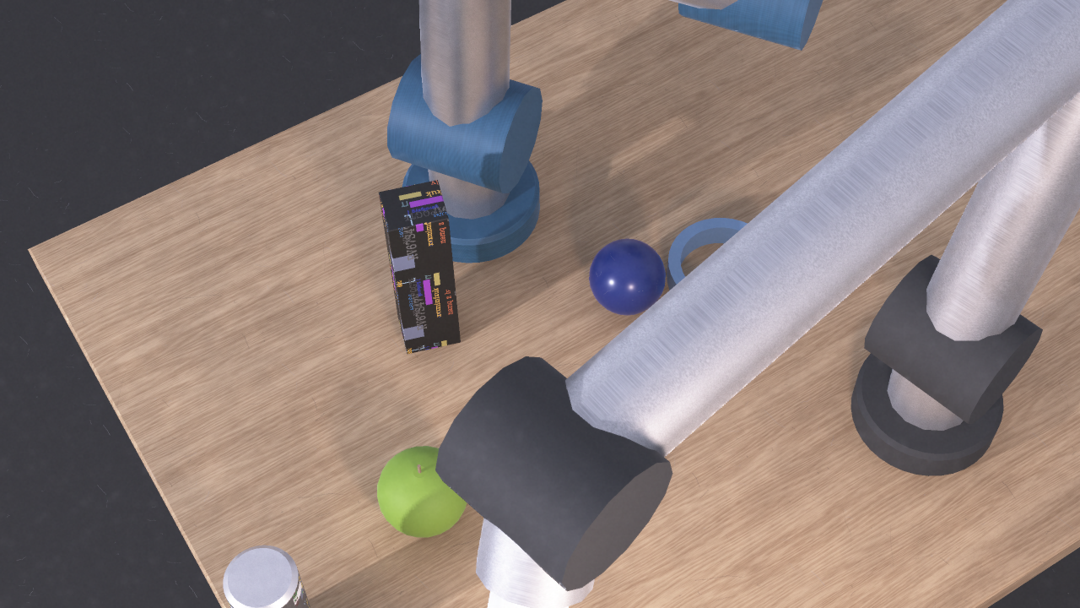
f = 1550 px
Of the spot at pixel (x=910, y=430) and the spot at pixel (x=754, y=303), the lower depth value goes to the spot at pixel (x=754, y=303).
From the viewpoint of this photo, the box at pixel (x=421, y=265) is 1.2 m away.
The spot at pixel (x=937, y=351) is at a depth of 1.2 m.
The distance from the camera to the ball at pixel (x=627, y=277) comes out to 1.3 m.
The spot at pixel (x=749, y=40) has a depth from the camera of 1.5 m.
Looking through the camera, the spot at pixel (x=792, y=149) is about 1.5 m away.
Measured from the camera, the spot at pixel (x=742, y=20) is 1.2 m away.
